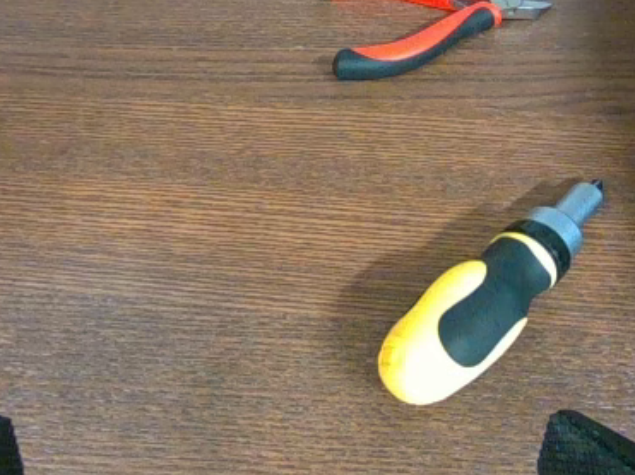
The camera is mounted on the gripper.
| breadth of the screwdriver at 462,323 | 0.024 metres |
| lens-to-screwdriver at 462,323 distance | 0.163 metres |
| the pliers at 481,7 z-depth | 0.252 metres |
